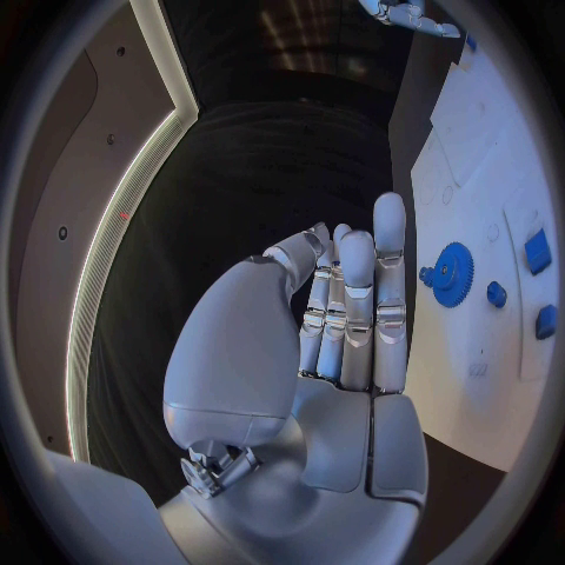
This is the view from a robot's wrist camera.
How far off is point (172,163) from whoever took this picture? In cm, please. Round it.
102 cm
In this image, which is closer: point (397,145) or point (245,230)?
Point (397,145)
Point (213,201) or point (377,163), farther from camera?
Point (213,201)
From where this photo was taken, how far away is point (258,153)? In cm, please. Round it.
78 cm
